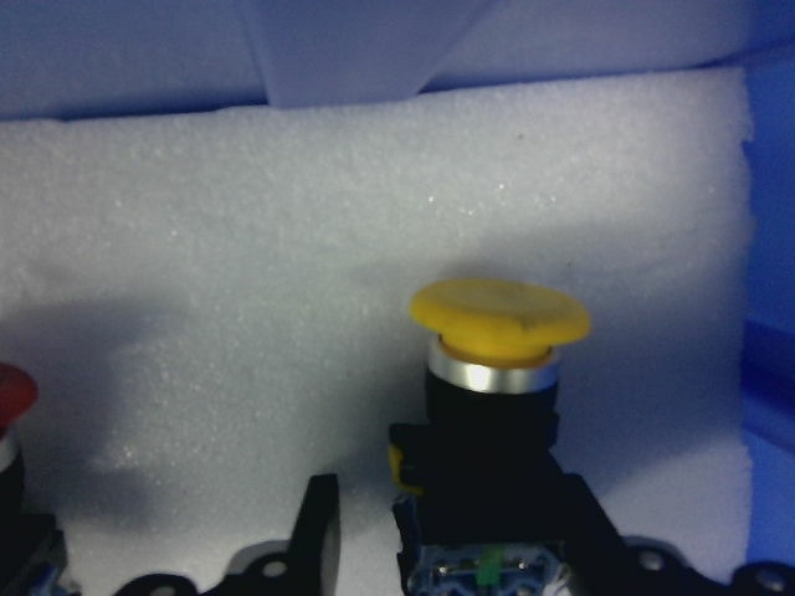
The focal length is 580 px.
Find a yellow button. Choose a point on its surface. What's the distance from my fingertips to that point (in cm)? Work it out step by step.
Where the fingertips would meet: at (445, 506), depth ~ 16.0 cm
Yellow button: at (503, 323), depth ~ 11.4 cm
Forward = object depth - fingertip depth = 11.4 - 16.0 = -4.6 cm
Right of the fingertips ~ 0.8 cm
Down from the fingertips ~ -5.3 cm
Distance = sqrt(forward**2 + right**2 + down**2) = sqrt((-4.6)**2 + 0.8**2 + (-5.3)**2) = 7.1 cm
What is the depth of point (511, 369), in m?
0.116
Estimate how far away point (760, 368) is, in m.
0.159
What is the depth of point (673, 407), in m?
0.159
